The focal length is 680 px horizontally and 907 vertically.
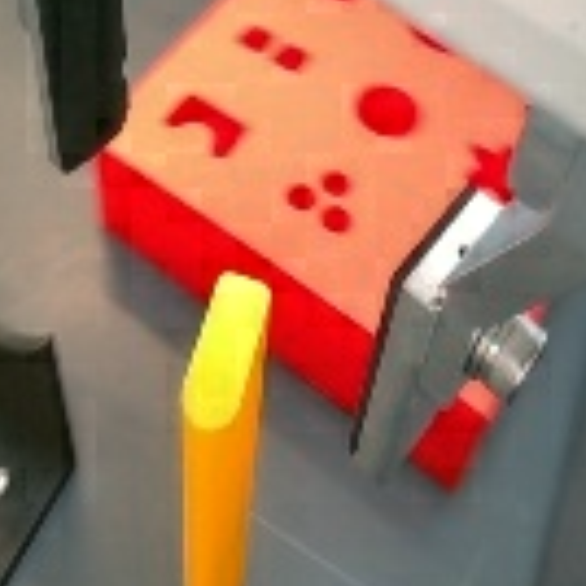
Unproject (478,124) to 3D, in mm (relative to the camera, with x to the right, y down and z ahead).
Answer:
(100, -68, 403)

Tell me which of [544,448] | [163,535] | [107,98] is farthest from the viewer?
[544,448]

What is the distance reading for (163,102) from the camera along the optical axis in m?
0.386

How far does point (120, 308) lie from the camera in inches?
14.69

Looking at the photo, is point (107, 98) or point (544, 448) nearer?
point (107, 98)

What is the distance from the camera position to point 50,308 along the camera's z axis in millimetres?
367

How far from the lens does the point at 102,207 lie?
0.393 meters

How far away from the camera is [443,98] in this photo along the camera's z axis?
0.411 metres

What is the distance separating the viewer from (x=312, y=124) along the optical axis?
1.273 ft

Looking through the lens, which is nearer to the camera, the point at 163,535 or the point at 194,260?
the point at 163,535

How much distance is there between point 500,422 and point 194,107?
209 mm

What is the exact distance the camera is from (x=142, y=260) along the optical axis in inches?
15.48

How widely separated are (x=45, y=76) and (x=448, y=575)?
0.250 metres

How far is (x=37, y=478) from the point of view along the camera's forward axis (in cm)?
30.7

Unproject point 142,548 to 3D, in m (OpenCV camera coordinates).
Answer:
(-0.069, 0.089, 0.303)

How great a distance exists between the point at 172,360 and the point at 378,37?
19.6 centimetres

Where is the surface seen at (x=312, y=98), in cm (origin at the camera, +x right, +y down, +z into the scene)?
(0.9, -8.1, 40.0)

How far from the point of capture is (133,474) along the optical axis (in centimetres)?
32.2

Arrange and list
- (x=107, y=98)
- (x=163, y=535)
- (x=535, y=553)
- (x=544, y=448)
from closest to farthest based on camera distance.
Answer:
1. (x=107, y=98)
2. (x=163, y=535)
3. (x=535, y=553)
4. (x=544, y=448)

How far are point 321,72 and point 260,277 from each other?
11.6 centimetres

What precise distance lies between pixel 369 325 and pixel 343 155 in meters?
0.088

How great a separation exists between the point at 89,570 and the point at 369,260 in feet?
0.566

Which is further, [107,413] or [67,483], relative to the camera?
[107,413]
